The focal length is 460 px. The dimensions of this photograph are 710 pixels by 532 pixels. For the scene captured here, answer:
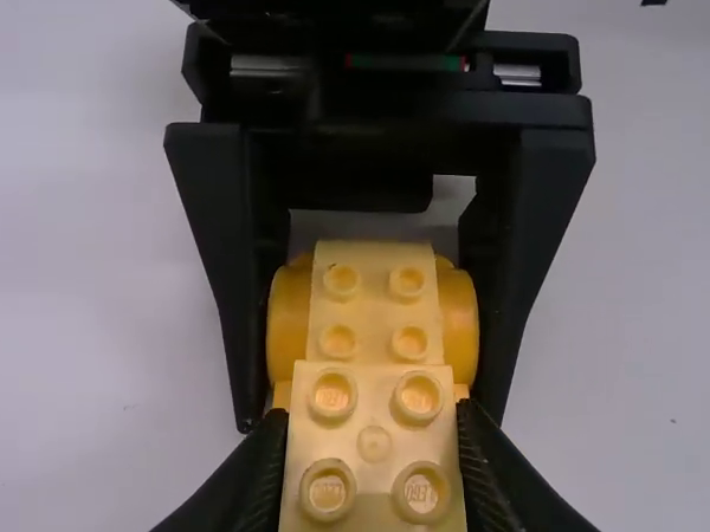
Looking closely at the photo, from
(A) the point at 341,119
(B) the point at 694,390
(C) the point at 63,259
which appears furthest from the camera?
(C) the point at 63,259

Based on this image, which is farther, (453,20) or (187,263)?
(187,263)

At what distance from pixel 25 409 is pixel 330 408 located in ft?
0.336

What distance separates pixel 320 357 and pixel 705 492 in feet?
0.387

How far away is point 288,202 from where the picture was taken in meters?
0.165

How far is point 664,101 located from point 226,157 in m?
0.229

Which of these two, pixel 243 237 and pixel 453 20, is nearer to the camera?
pixel 453 20

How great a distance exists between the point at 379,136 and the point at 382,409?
63 mm

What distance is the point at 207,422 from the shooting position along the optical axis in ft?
0.447

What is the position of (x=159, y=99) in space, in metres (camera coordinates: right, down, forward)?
(-0.092, -0.078, 0.219)

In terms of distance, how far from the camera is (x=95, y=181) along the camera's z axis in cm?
18.9

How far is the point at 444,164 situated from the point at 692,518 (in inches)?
4.69

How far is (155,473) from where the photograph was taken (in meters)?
0.128

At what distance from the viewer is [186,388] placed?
0.142 m

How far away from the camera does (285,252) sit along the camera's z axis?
6.34 inches

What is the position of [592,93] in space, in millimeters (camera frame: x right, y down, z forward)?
(120, -87, 228)

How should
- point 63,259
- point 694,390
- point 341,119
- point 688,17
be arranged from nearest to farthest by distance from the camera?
1. point 341,119
2. point 694,390
3. point 63,259
4. point 688,17

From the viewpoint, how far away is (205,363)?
14.7 cm

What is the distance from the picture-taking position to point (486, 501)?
0.216 feet

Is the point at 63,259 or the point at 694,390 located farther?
the point at 63,259

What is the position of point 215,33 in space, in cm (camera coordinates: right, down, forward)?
(-3.2, -5.3, 10.5)

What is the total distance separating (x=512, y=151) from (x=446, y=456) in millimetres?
71

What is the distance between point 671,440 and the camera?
13.5 cm
